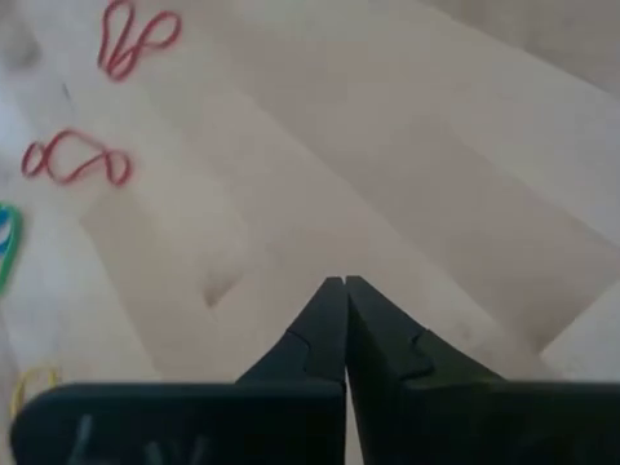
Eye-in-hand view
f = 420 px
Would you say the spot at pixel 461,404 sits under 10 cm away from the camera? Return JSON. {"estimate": true}
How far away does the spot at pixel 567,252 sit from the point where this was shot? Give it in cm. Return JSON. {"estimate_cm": 15.4}
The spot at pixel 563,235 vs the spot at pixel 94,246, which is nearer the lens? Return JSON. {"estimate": "spot at pixel 563,235"}
